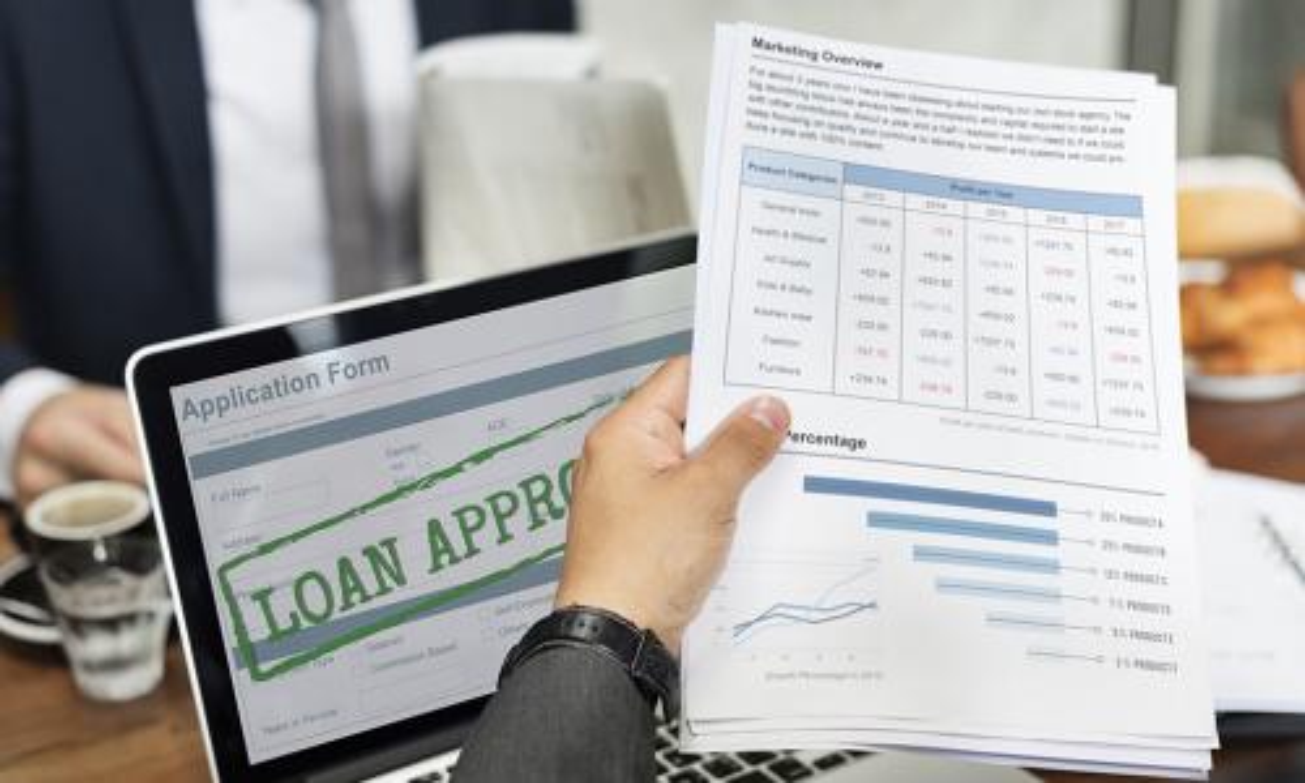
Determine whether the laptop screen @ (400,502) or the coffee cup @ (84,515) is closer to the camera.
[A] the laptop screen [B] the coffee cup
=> [A]
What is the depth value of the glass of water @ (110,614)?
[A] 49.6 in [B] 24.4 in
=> [A]
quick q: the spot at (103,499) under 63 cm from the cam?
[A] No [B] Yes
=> [A]
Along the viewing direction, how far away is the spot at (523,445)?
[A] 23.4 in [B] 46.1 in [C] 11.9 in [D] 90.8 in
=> [B]
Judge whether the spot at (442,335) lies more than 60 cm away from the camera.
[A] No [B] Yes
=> [B]
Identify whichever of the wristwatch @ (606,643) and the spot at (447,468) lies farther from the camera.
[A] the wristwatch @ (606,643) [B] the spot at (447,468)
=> [B]
